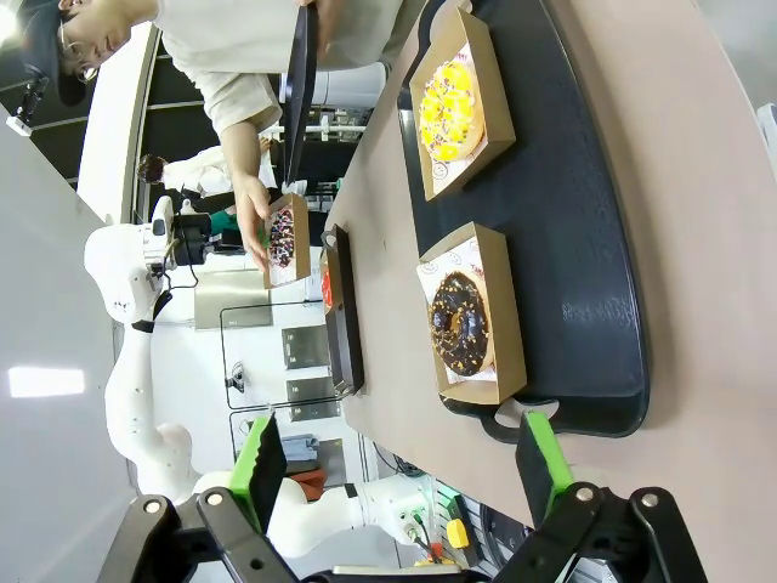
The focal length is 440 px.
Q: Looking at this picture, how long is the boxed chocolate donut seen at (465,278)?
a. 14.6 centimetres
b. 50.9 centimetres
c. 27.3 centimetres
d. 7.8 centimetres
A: a
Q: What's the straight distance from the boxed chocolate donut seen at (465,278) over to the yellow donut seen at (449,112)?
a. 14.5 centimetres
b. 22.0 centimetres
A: a
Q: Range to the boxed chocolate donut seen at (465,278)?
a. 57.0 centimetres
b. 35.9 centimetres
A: b
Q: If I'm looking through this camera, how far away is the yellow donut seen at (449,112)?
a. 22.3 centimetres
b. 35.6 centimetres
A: b
